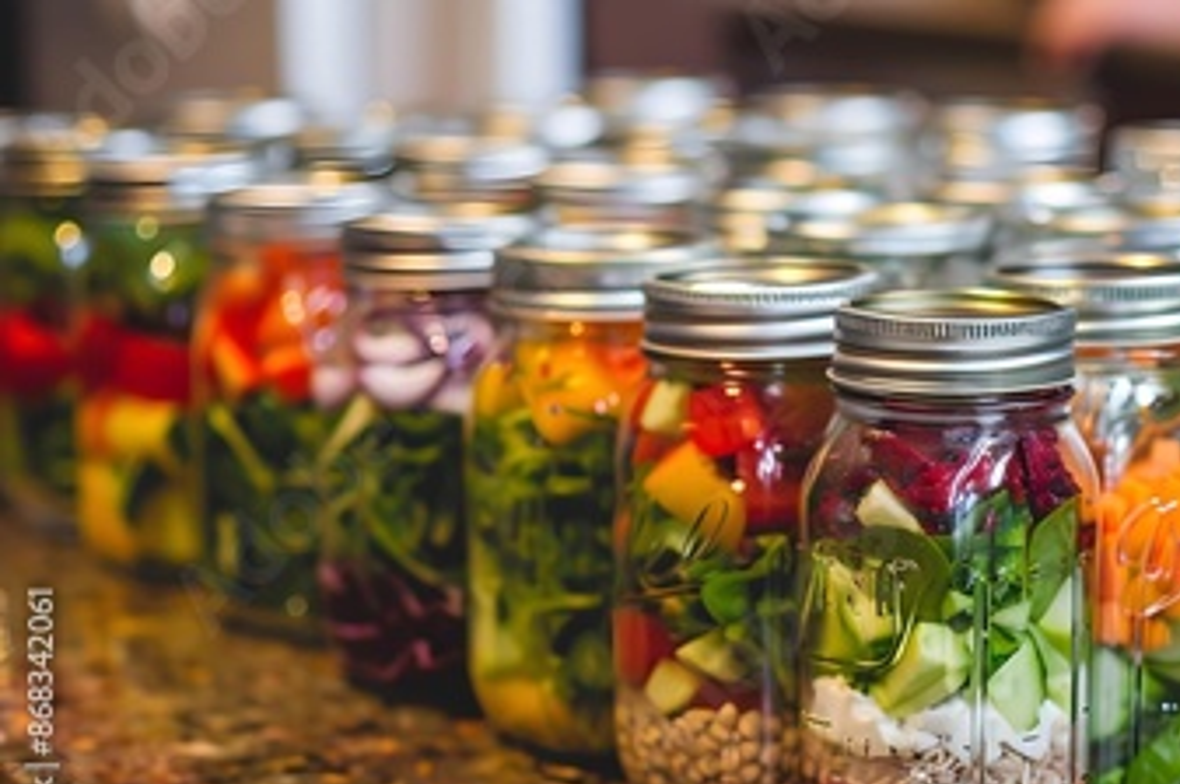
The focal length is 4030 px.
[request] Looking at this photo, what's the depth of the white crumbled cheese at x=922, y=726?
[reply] approximately 1.19 metres
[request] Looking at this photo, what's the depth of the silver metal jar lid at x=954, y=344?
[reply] approximately 1.18 metres
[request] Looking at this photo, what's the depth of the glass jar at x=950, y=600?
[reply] approximately 1.19 metres
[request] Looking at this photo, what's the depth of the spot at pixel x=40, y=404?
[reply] approximately 1.67 metres
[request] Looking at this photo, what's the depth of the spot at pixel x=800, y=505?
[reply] approximately 1.24 metres
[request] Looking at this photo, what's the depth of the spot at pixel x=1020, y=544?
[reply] approximately 1.20 metres
